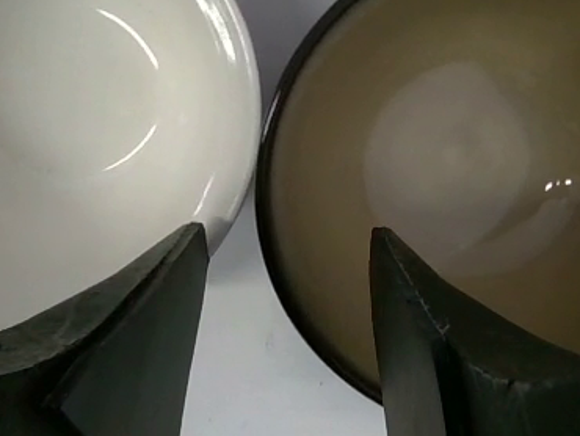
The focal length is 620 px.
Say which is more distant from the camera: the surface at x=257, y=342 or the surface at x=378, y=29. -> the surface at x=257, y=342
I'd like the distance from the camera to the surface at x=574, y=36. -> 156 millimeters
For the log: distance between the surface at x=317, y=421 and the surface at x=301, y=80? -> 138 millimeters
What is the distance between the surface at x=262, y=314 and the surface at x=257, y=342, measured point to point? -> 11 millimeters
